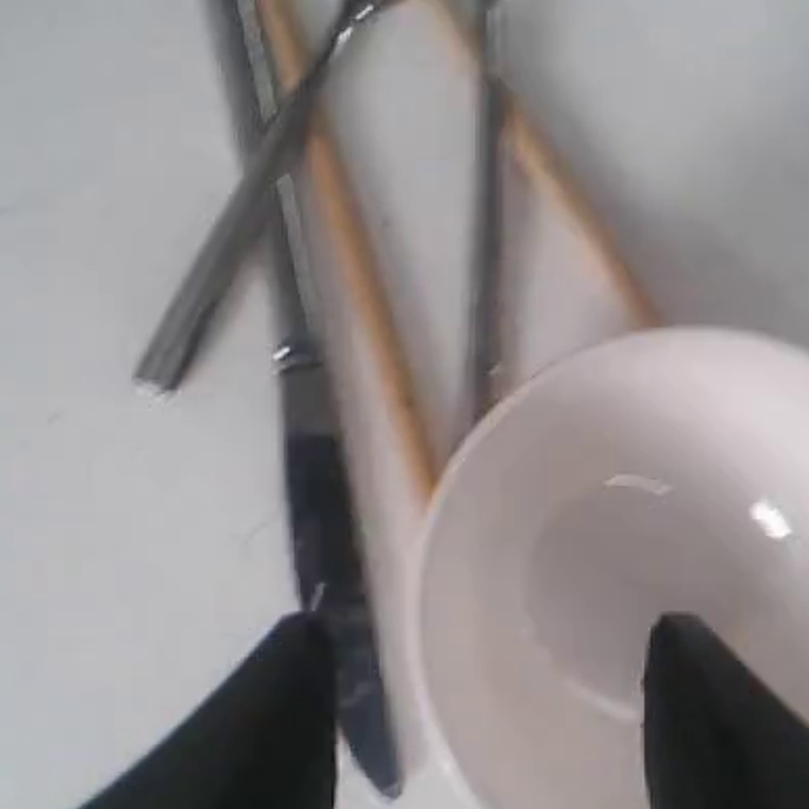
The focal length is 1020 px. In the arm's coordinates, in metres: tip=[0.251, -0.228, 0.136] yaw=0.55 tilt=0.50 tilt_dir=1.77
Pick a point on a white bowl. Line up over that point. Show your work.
White bowl: at (712, 589)
Spot straight below the gripper: (417, 627)
Offset right in the image ≈ 0.070 m
Offset up in the image ≈ 0.005 m
Image right, in the arm's axes = (cos(yaw), sin(yaw)) = (cos(0.55), sin(0.55)) = (0.853, 0.523)
Image up, in the arm's axes = (-sin(yaw), cos(yaw)) = (-0.523, 0.853)
Move = offset right × image right + offset up × image up = 0.070 × (0.853, 0.523) + 0.005 × (-0.523, 0.853) = (0.057, 0.041) m
New position = tip + move = (0.251, -0.228) + (0.057, 0.041) = (0.308, -0.187) m
Length of the move = √(0.057² + 0.041²) = 0.070 m
Lined up before the move (within 0.02 m)? 0.070 ≥ 0.02, so no
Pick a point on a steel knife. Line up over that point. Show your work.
Steel knife: at (326, 547)
Spot straight below the gripper: (417, 627)
Offset right in the image ≈ -0.016 m
Offset up in the image ≈ 0.014 m
Image right, in the arm's axes = (cos(yaw), sin(yaw)) = (cos(0.55), sin(0.55)) = (0.853, 0.523)
Image up, in the arm's axes = (-sin(yaw), cos(yaw)) = (-0.523, 0.853)
Move = offset right × image right + offset up × image up = -0.016 × (0.853, 0.523) + 0.014 × (-0.523, 0.853) = (-0.021, 0.004) m
New position = tip + move = (0.251, -0.228) + (-0.021, 0.004) = (0.230, -0.224) m
Length of the move = √((-0.021)² + 0.004²) = 0.021 m
Lined up before the move (within 0.02 m)? 0.021 ≥ 0.02, so no
